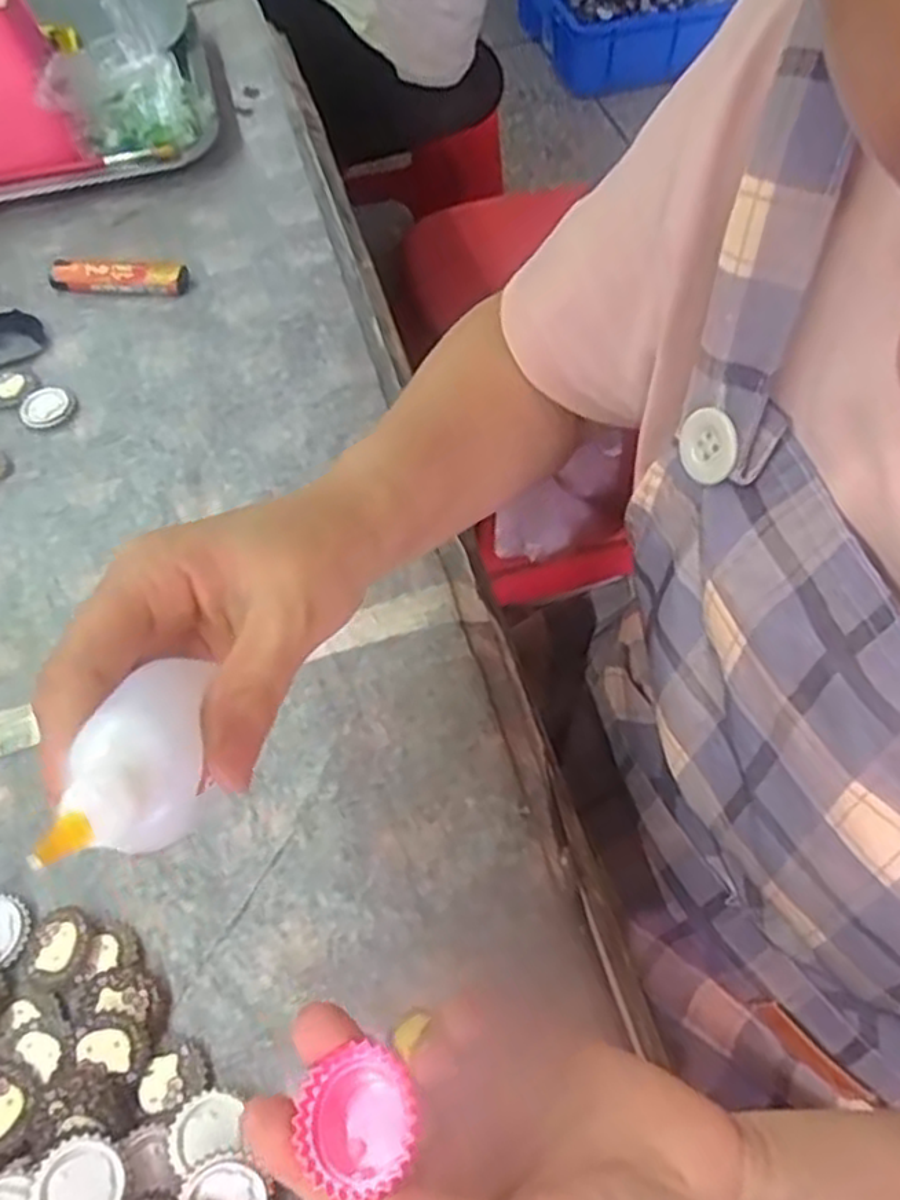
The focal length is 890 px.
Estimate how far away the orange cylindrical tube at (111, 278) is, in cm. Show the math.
Opposite edges: (49, 274), (188, 279)
Physical span: about 8.2 cm
Apparent span = sqrt((188 - 49)^2 + (279 - 274)^2) = 139 px
Depth = focal length * physical span / apparent span = 890 * 8.2 / 139 = 52.5 cm
